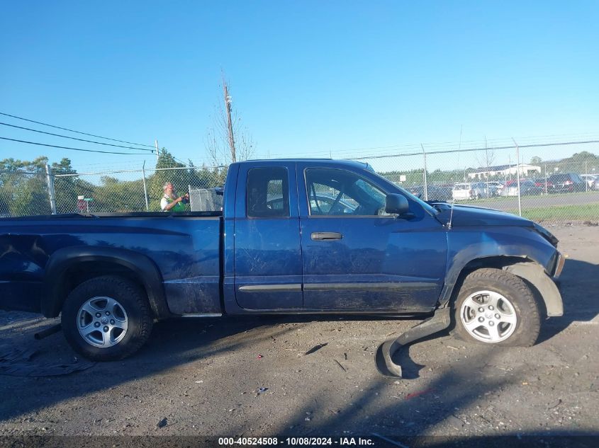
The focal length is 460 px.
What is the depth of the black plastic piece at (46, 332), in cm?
485.9
